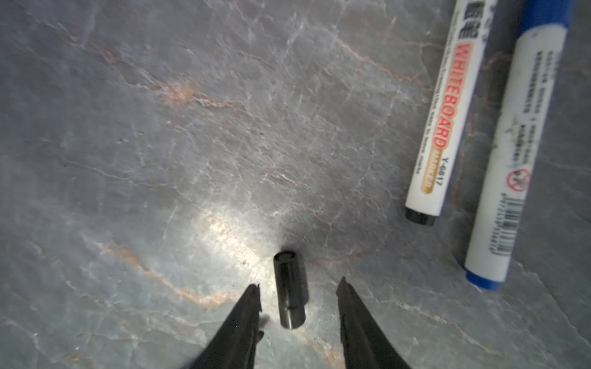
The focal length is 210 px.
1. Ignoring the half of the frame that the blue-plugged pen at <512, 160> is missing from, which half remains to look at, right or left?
right
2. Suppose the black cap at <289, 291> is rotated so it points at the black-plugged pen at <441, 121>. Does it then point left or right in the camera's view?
right
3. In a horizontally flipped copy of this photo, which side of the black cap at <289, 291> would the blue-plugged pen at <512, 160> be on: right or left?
left
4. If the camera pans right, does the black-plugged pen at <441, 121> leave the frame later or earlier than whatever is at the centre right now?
later
